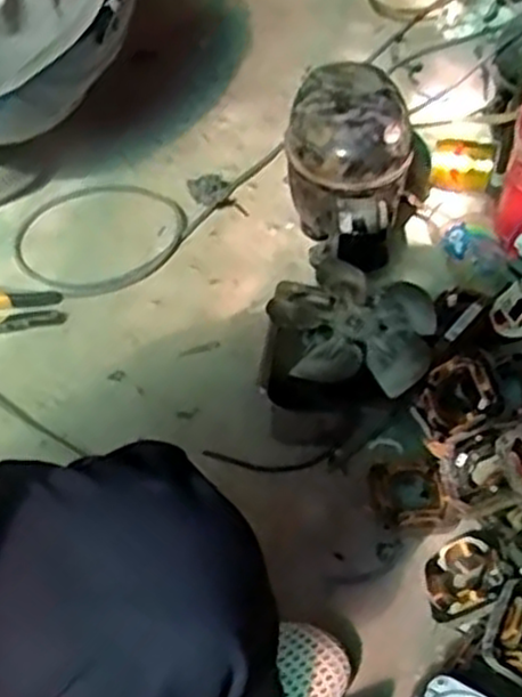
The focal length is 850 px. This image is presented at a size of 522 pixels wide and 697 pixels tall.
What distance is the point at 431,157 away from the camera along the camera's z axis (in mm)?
1169

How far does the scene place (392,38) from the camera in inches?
54.09

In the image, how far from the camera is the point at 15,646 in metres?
0.294

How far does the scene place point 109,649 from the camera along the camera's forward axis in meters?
0.291

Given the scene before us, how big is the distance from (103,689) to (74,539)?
0.056 m

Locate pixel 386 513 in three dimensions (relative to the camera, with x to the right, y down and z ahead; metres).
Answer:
(0.127, 0.167, 0.841)

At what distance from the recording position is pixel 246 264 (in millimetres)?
1107

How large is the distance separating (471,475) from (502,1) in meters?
0.830

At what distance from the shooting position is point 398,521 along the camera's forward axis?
836 mm

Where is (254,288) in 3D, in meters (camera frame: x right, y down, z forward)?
(-0.008, -0.071, 1.069)

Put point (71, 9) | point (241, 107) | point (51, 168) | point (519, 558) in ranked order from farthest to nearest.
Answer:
1. point (241, 107)
2. point (51, 168)
3. point (71, 9)
4. point (519, 558)

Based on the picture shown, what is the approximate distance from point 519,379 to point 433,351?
3.58 inches

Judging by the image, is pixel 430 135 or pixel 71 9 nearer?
pixel 71 9

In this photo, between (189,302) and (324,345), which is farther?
(189,302)

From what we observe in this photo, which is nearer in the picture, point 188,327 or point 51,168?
point 188,327

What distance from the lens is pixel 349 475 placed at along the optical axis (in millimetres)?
898

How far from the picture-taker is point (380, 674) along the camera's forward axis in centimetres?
76.2

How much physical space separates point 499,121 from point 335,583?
0.610m

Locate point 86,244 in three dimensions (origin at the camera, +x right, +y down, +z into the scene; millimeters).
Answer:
(-228, -131, 1134)

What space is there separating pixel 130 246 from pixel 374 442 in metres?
0.429

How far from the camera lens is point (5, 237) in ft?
3.735

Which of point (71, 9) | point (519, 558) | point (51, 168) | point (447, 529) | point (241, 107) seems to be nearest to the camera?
point (519, 558)

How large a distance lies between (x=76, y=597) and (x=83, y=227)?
91.1 cm
